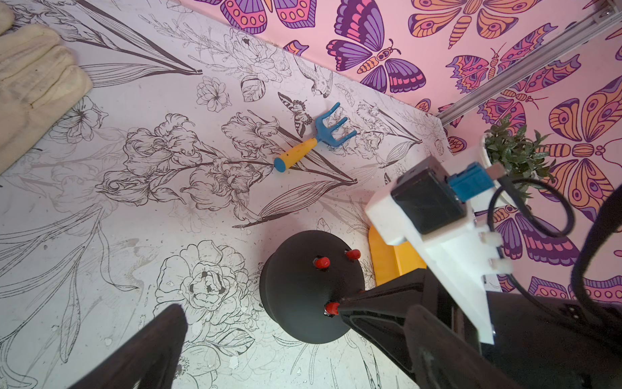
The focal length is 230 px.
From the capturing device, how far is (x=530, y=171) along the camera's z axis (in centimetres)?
49.6

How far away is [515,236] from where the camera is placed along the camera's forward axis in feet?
2.243

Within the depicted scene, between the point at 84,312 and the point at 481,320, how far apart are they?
0.322m

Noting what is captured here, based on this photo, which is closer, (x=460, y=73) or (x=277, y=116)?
(x=277, y=116)

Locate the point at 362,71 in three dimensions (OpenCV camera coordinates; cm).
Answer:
(13.8, -31.5, 62.1)

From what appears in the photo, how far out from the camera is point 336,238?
27.1 cm

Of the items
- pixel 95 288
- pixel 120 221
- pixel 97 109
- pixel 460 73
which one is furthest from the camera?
pixel 460 73

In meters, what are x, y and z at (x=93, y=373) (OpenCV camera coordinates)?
(-0.058, 0.045, 0.057)

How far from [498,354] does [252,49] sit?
517mm

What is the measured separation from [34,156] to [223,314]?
0.256 meters

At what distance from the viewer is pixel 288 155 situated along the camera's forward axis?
0.370 metres

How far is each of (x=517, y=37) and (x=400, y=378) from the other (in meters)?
0.790

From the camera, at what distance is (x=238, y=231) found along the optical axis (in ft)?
1.015

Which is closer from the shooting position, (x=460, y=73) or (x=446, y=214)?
(x=446, y=214)

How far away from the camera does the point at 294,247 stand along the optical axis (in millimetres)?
251

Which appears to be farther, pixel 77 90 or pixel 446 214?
pixel 77 90

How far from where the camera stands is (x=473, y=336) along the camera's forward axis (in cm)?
13.6

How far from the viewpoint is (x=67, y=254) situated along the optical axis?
0.209m

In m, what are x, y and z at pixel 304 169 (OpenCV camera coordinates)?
(-0.014, -0.042, 0.410)

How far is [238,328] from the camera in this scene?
272mm

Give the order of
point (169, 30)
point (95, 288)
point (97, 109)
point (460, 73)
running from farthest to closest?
point (460, 73) > point (169, 30) > point (97, 109) > point (95, 288)

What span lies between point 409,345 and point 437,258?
47mm

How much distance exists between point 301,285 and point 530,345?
0.518 feet
